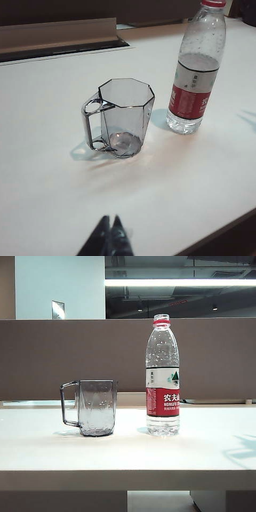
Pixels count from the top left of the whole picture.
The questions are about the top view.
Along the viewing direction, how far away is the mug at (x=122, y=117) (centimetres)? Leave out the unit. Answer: 33.1
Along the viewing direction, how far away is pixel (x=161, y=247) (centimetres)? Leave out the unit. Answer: 28.4
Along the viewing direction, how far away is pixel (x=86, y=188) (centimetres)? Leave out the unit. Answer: 34.1
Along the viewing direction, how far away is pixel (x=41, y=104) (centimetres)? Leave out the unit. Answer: 49.0
